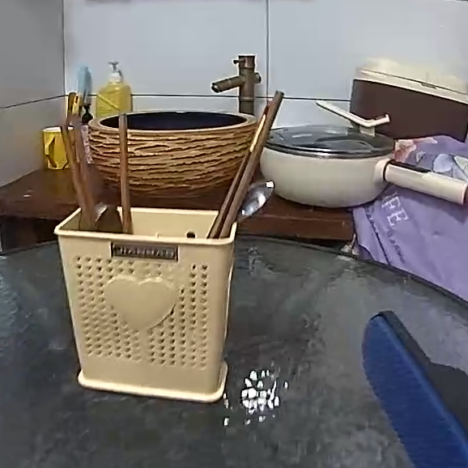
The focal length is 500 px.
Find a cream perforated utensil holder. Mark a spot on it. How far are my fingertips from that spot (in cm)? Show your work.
Where the fingertips would meet: pixel (175, 311), depth ≈ 12.9 cm
Cream perforated utensil holder: pixel (146, 293), depth ≈ 38.7 cm
Ahead = object depth - fingertip depth = 38.7 - 12.9 = 25.8 cm
Right of the fingertips ≈ -2.0 cm
Down from the fingertips ≈ 5.8 cm
Total distance = √(ahead² + right² + down²) = √(25.8² + (-2.0)² + 5.8²) = 26.5 cm
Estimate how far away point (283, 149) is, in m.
0.92
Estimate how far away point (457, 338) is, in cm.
46.7
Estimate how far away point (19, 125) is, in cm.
122.4
